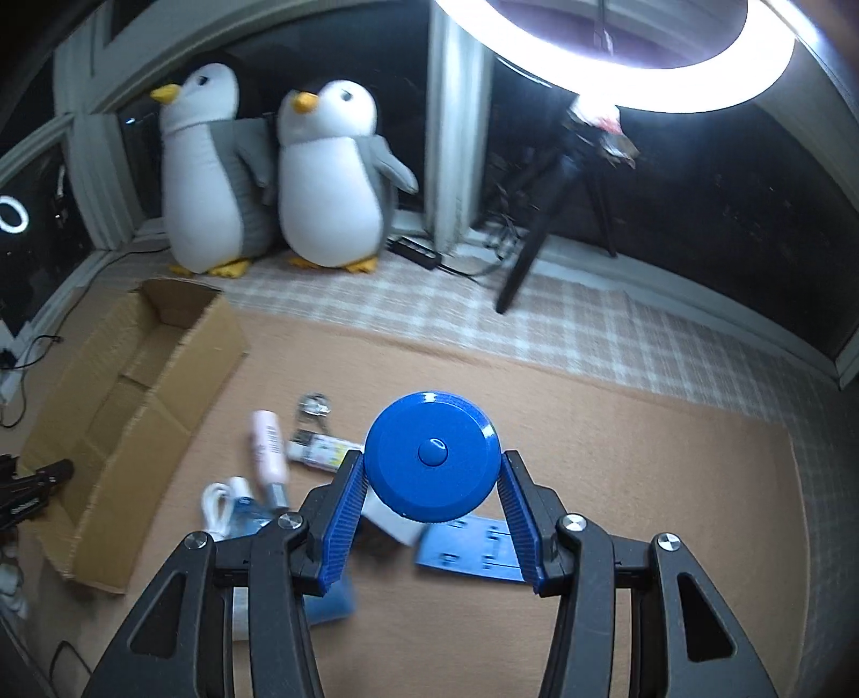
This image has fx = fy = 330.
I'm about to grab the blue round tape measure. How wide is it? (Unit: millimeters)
46 millimetres
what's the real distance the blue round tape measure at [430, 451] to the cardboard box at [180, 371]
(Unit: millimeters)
193 millimetres
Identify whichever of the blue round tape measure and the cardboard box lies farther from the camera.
the cardboard box
